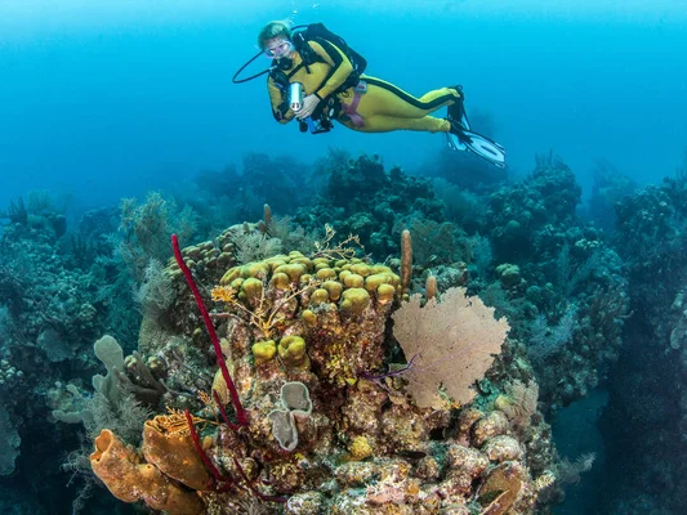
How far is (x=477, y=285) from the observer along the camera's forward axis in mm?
6919

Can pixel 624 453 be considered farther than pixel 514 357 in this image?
Yes

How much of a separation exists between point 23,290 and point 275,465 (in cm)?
800

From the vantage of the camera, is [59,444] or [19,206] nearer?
[59,444]

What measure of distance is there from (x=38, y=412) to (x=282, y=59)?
701 cm

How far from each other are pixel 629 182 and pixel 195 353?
23580 millimetres

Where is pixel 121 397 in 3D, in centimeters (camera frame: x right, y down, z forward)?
(-222, 140, 432)

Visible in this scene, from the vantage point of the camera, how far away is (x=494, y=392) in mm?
4136

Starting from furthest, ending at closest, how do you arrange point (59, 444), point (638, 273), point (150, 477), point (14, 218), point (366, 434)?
point (14, 218)
point (638, 273)
point (59, 444)
point (366, 434)
point (150, 477)

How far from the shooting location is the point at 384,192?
12.1 meters

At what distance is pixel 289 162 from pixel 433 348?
24.7 m

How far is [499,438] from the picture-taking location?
10.4 feet

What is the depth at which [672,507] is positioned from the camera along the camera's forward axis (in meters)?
7.01

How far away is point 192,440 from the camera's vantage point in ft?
9.15

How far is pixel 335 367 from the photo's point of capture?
3164 millimetres

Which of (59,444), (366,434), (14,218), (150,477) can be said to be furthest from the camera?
(14,218)

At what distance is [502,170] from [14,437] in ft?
76.6

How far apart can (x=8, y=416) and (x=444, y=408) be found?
7.45 metres

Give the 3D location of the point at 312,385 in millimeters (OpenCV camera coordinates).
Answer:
(-216, 892, 3055)

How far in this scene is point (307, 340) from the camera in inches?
124

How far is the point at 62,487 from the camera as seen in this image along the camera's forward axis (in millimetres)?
7483

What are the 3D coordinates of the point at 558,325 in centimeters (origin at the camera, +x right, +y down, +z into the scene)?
(351, 111, 731)

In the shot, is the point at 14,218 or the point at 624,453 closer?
the point at 624,453
